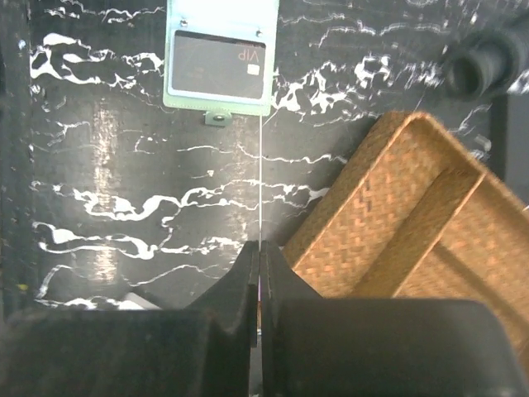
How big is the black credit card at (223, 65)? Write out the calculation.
True size ≈ 8.6 cm
Edge pixels: (172, 59), (263, 70)
Apparent size = √((263 − 172)² + (70 − 59)²) = 92 px
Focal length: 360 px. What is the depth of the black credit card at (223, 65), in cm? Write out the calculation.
Depth = focal length × true size / apparent size = 360 × 8.6 / 92 = 33.7 cm
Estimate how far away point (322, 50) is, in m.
0.36
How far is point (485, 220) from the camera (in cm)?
42.9
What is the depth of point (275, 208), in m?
0.38
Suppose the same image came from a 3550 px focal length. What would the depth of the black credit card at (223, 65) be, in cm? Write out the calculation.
Depth = focal length × true size / apparent size = 3550 × 8.6 / 92 = 331.8 cm
